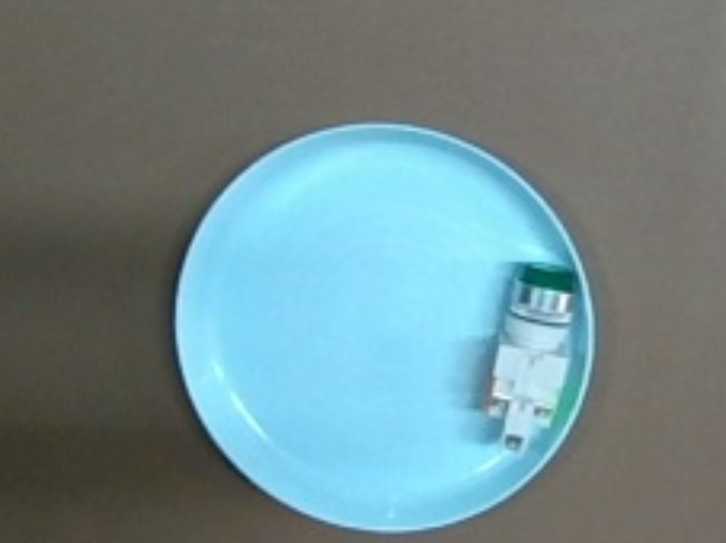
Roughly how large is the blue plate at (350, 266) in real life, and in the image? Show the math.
Actual size ≈ 18.6 cm
Edge pixels: (177, 328), (593, 328)
Size in pixels = 593 - 177 = 416 px
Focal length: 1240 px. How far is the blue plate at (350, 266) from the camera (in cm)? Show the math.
Distance = focal length · actual size / size in pixels = 1240 · 18.6 / 416 = 55.4 cm
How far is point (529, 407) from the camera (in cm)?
53.4
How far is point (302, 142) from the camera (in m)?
0.529
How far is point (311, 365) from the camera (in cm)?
56.6
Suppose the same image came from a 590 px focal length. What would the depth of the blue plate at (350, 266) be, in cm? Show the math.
Distance = focal length · actual size / size in pixels = 590 · 18.6 / 416 = 26.4 cm
